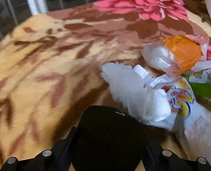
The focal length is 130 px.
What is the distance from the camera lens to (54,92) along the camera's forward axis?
0.158m

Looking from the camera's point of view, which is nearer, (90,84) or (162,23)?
(90,84)

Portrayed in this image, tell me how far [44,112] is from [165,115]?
0.132 m

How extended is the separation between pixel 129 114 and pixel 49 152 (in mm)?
68

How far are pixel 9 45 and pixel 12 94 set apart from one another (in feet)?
0.701

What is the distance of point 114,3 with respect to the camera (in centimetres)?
36.9

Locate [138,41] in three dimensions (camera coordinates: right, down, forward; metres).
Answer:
(0.062, -0.086, 0.227)

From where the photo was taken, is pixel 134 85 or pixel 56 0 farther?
pixel 56 0

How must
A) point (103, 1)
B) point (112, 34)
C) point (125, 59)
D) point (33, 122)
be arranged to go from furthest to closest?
point (103, 1)
point (112, 34)
point (125, 59)
point (33, 122)

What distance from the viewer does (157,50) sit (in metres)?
0.134

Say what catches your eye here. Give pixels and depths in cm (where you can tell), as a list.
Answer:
- orange-and-clear bag (178,53)
- white printed pouch (189,113): 8.7 cm
- white tissue wad (133,90): 10.3 cm
- yellow floral blanket (24,88): 16.7 cm

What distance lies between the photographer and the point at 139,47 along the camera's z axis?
0.212m

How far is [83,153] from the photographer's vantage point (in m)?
0.082

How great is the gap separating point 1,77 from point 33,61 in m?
0.083

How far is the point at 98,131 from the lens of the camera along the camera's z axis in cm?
8.6

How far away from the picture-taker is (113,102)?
143mm

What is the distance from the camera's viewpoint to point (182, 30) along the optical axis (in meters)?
0.263

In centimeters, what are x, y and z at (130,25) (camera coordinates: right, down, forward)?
(5.8, -14.3, 27.1)
